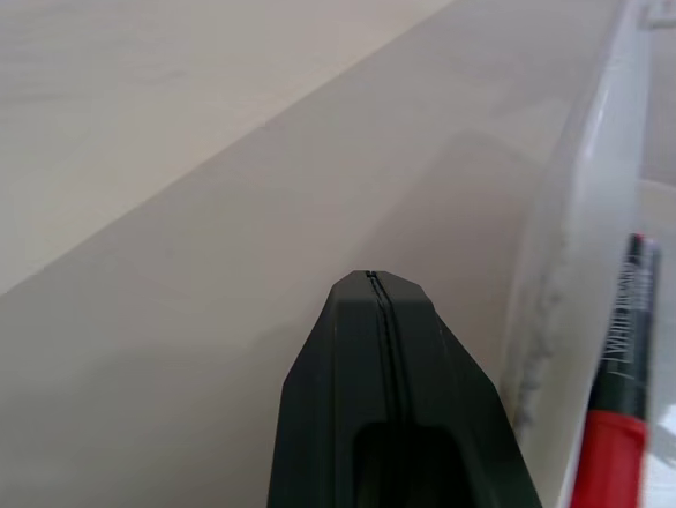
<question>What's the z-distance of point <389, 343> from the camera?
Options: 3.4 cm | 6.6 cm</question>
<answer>6.6 cm</answer>
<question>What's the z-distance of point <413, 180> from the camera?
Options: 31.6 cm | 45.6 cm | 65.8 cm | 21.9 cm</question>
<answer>21.9 cm</answer>
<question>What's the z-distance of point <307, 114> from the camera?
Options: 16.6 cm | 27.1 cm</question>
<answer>27.1 cm</answer>
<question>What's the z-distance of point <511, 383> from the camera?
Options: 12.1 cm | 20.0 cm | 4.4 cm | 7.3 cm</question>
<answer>7.3 cm</answer>
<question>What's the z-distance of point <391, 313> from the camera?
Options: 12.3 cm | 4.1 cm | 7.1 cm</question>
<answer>7.1 cm</answer>
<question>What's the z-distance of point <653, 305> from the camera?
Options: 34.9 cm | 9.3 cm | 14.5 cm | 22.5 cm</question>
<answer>14.5 cm</answer>
